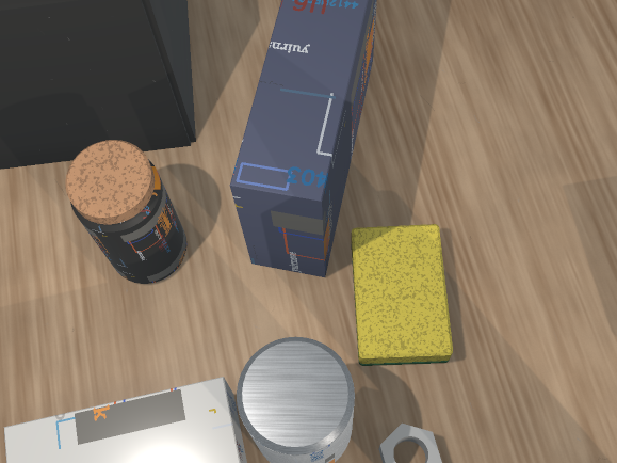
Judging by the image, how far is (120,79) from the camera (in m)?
0.588

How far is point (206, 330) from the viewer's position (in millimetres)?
619

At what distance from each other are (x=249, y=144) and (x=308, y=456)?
20.4 centimetres

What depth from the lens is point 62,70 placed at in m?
0.570

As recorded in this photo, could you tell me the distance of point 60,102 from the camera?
60.5 centimetres

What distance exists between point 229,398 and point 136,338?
10.9cm

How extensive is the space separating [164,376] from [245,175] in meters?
0.189

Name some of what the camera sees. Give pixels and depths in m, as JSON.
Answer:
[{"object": "can", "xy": [297, 403], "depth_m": 0.484}, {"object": "box", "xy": [306, 121], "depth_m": 0.528}, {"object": "jar", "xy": [127, 210], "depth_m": 0.521}, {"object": "nut", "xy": [422, 441], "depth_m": 0.560}]

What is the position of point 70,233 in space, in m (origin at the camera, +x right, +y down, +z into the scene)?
(-0.202, 0.001, 0.658)

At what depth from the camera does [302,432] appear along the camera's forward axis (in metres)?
0.477

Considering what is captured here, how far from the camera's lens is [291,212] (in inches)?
20.88

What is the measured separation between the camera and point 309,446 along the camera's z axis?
1.556 ft

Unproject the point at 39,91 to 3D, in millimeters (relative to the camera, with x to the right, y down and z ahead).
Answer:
(-204, -107, 589)

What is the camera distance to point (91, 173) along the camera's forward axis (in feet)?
1.742
